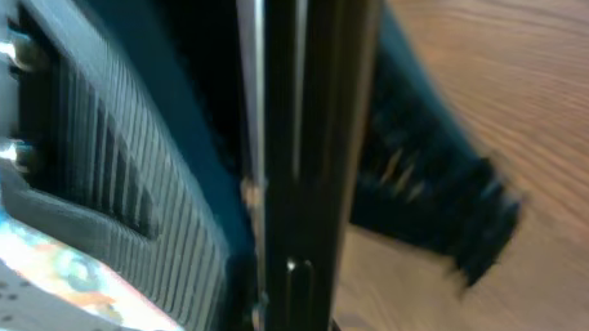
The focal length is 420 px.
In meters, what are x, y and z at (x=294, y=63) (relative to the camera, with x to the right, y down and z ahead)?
(0.000, -0.011, 0.047)

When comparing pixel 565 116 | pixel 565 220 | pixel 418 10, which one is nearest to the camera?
pixel 565 220

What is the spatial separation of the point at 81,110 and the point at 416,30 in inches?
27.52

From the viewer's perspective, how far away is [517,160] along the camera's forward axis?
0.43 metres

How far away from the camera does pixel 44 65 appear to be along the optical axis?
0.09m

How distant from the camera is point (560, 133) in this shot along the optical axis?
414 millimetres

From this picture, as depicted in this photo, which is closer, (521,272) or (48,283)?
(521,272)

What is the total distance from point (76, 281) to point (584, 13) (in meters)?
1.11

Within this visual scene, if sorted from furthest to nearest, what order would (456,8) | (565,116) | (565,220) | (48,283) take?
1. (48,283)
2. (456,8)
3. (565,116)
4. (565,220)

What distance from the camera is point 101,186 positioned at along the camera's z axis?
0.299ft

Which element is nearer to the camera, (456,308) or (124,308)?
(456,308)

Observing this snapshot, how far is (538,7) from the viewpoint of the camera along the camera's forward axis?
0.53 meters

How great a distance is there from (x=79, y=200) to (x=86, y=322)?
1.256 feet

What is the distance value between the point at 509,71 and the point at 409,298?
0.29 metres

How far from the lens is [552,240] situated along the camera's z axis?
1.191ft

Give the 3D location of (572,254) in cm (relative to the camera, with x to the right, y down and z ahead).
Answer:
(22.4, 7.2, 34.5)

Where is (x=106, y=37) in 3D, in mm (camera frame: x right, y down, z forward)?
(-34, -23, 75)

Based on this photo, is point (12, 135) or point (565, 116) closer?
point (12, 135)

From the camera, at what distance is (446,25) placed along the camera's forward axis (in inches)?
25.84

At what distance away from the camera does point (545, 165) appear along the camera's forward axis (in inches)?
16.02

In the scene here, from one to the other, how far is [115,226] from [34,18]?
1.85 inches

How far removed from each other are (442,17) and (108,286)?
3.190 feet

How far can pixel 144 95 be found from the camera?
0.07 meters
